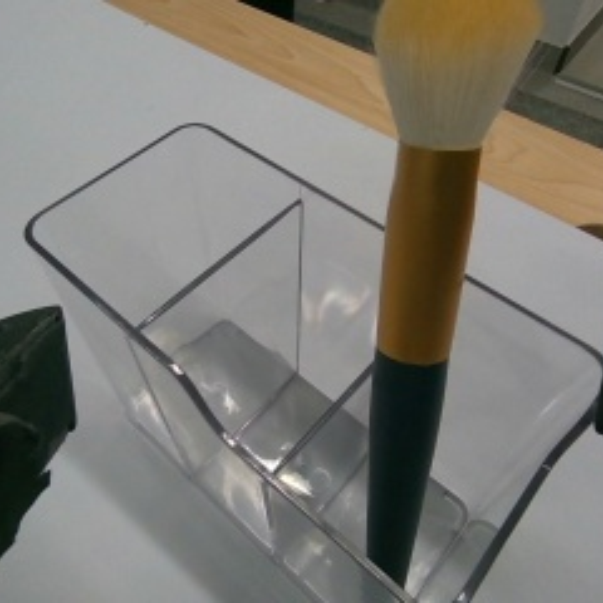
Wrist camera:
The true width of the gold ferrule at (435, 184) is 16mm.
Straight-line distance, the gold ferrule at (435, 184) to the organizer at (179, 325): 70mm.
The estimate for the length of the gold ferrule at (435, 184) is 45mm.
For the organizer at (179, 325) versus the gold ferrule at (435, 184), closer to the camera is the gold ferrule.
